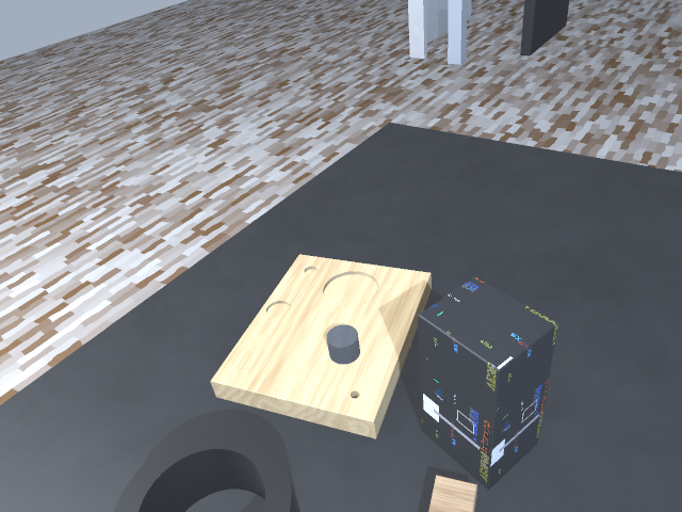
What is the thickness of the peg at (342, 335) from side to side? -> 2.5cm
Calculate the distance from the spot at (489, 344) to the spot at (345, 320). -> 18.7cm
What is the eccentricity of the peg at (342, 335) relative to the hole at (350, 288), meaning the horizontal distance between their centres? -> 8.0cm
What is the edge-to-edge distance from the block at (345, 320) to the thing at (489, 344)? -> 3.1cm
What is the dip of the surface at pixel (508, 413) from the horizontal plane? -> 90 degrees
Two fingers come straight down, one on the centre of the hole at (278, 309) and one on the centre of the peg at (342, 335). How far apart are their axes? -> 8.6cm
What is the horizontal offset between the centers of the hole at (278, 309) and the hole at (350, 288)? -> 7.0cm
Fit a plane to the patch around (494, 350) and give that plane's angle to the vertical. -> 90 degrees
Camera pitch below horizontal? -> 36 degrees
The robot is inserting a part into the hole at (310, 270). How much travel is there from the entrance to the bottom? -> 0.4cm
